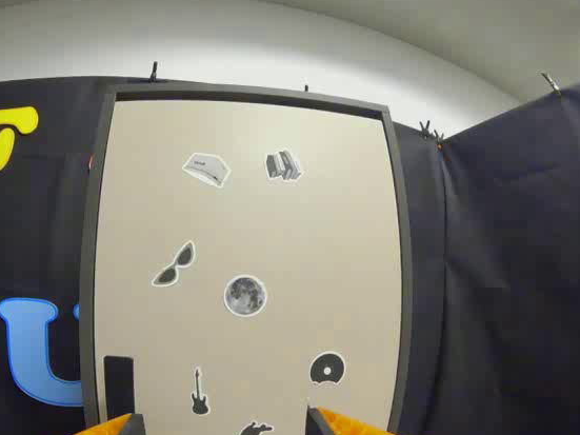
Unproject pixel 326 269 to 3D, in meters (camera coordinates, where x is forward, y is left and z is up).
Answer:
(0.379, -0.042, -0.064)

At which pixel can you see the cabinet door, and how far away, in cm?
(244, 338), 33.6 cm

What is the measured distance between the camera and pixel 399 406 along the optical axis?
0.352 metres

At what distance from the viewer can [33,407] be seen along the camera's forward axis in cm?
51.2

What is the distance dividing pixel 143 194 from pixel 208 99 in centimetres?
16.5

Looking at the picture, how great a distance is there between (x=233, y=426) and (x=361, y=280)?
0.776ft

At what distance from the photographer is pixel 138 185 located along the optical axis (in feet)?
1.166

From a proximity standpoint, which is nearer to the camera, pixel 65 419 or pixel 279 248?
pixel 279 248

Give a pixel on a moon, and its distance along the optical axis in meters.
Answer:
(244,295), 0.349 meters

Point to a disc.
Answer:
(326,368)

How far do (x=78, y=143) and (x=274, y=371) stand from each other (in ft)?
2.681

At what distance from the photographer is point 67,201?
28.37 inches

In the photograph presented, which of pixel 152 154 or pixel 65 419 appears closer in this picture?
pixel 152 154

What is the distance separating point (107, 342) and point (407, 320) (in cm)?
34.4

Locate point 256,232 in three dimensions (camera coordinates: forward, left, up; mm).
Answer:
(372, 36, -18)

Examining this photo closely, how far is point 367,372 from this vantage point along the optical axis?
1.169 feet

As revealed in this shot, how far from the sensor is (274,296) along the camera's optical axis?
14.03 inches

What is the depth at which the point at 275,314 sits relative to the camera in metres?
0.351

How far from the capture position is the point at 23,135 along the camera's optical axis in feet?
2.358

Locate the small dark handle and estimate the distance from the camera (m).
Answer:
(118,386), 0.285 m

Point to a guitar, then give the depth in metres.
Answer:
(197, 397), 0.304 metres
